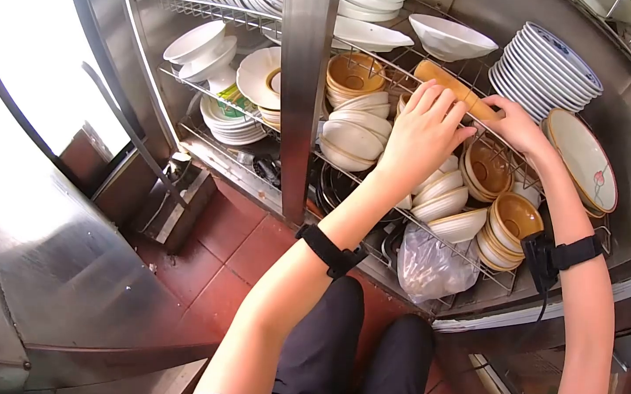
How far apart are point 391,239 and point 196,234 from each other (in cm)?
64.5

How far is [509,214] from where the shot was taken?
455 millimetres

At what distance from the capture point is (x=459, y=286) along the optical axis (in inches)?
23.82

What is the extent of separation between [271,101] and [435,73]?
1.136 ft

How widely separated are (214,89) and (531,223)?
84.5 cm

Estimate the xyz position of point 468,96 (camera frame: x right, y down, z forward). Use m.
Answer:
(0.209, -0.145, 0.313)

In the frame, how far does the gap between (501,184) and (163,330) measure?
1138mm

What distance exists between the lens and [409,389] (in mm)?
461

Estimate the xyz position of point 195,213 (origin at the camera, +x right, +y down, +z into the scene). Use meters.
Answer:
(-0.410, 0.052, 0.854)

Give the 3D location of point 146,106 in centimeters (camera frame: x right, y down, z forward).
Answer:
(-54.2, -30.1, 71.3)

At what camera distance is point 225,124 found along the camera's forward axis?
33.81 inches

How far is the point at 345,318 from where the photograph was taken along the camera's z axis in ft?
1.831

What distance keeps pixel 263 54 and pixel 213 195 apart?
543 millimetres

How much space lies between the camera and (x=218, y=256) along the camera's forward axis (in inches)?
33.30

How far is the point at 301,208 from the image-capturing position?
2.371ft

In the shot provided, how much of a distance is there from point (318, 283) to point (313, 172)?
1.776 ft

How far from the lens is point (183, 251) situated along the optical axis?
837 mm

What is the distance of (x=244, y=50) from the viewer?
0.630 meters
